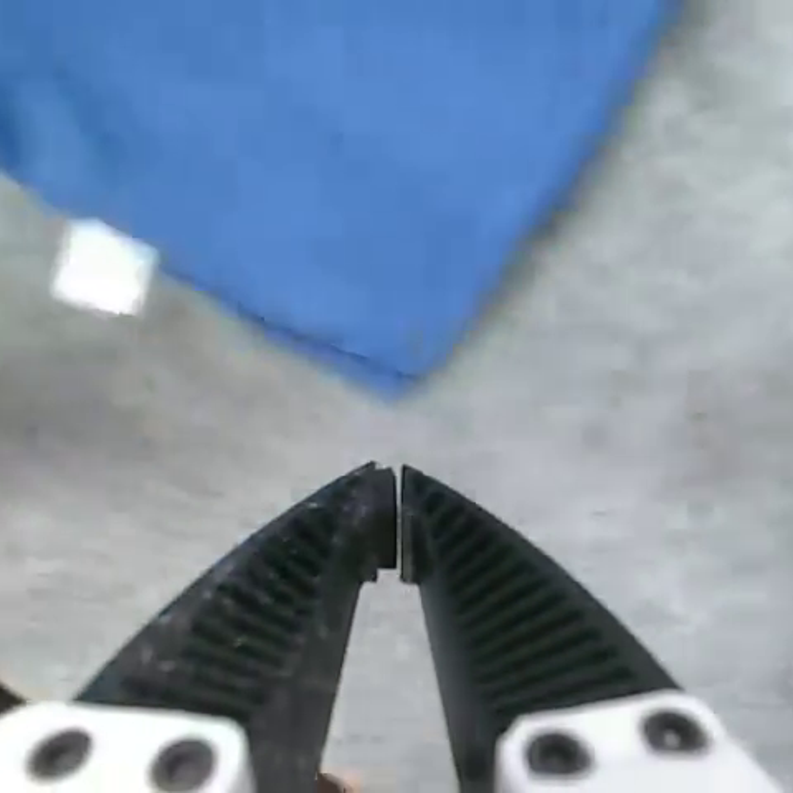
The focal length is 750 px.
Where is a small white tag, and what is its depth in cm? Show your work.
Location: (106, 268)
Endpoints: (58, 254), (149, 283)
Apparent size = √((149 − 58)² + (283 − 254)²) = 96 px
Real size ≈ 2.2 cm
Depth = focal length × real size ÷ apparent size = 750 × 2.2 ÷ 96 = 17.2 cm
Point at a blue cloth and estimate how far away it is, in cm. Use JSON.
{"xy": [341, 166], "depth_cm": 16.9}
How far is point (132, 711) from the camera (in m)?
0.077
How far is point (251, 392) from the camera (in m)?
0.195
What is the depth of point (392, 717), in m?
0.243
